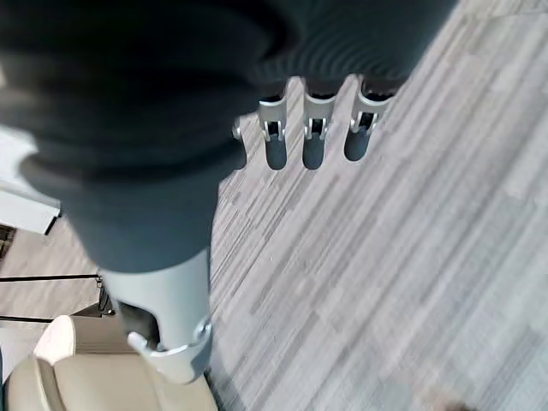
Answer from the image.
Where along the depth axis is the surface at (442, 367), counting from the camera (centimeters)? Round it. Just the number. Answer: 51
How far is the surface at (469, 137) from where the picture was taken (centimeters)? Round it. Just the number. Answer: 62
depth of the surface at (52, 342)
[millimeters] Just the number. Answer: 1019
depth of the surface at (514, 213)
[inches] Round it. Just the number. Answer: 20
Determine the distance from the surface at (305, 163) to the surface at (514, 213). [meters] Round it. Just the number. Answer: 0.57
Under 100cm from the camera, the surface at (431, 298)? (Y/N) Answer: Y
